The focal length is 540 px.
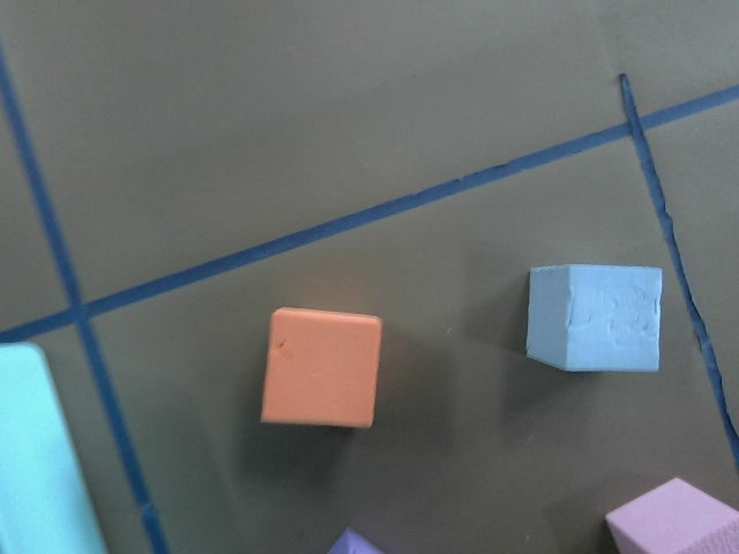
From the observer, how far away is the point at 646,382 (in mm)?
315

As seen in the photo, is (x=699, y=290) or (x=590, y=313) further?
(x=699, y=290)

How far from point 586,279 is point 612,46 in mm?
142

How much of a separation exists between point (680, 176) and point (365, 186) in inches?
7.16

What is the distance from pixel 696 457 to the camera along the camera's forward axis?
317 mm

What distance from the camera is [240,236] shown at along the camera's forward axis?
0.30m

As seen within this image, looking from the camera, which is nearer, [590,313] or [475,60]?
[590,313]

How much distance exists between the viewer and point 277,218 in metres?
0.30

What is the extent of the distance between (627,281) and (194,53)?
260 millimetres

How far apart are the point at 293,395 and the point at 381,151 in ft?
0.46

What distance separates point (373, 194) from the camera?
0.30 m

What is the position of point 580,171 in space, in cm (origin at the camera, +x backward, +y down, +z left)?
(-30.6, -6.2, -12.0)

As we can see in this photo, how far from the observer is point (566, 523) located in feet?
1.01

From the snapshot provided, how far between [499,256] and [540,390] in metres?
0.08

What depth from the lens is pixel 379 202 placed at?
0.30 m

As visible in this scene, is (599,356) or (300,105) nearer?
(599,356)

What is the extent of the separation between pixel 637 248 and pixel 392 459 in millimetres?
185

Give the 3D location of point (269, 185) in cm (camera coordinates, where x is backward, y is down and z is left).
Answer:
(-29.9, -5.3, 5.6)

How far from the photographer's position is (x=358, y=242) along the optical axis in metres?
0.30

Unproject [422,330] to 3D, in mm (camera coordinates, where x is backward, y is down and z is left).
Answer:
(-302, 28, -29)

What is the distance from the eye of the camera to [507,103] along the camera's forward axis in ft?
0.99
